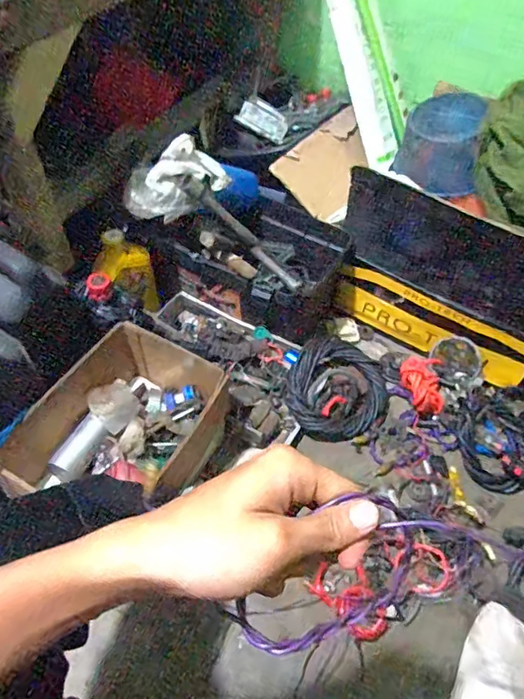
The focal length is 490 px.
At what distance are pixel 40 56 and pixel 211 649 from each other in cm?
79.1

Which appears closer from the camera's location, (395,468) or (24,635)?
(24,635)

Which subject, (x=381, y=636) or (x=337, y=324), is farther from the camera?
(x=337, y=324)

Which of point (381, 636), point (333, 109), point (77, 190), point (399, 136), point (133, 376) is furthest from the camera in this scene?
point (333, 109)

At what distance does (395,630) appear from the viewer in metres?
0.670

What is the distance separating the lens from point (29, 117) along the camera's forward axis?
62.6 centimetres

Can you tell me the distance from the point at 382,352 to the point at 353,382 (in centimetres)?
14.0

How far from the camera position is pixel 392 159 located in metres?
0.960

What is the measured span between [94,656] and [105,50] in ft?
2.678

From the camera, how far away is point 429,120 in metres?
0.884

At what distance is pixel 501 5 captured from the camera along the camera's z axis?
2.872 feet

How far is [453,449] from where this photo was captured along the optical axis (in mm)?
837

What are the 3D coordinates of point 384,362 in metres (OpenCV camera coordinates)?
(0.237, 0.024, 0.939)

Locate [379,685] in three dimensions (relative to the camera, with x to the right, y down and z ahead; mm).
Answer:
(152, 436, 631)

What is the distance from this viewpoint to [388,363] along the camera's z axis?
36.81 inches

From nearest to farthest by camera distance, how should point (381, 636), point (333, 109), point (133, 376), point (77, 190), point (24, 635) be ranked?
point (24, 635), point (381, 636), point (77, 190), point (133, 376), point (333, 109)

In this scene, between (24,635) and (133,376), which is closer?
(24,635)

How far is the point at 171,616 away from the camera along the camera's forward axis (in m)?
0.672

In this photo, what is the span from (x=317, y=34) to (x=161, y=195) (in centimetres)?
51.6

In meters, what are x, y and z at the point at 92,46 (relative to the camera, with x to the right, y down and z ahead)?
(-0.230, -0.410, 0.660)

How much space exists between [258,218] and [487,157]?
407mm

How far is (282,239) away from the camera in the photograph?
3.059 ft

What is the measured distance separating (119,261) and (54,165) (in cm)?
18.5
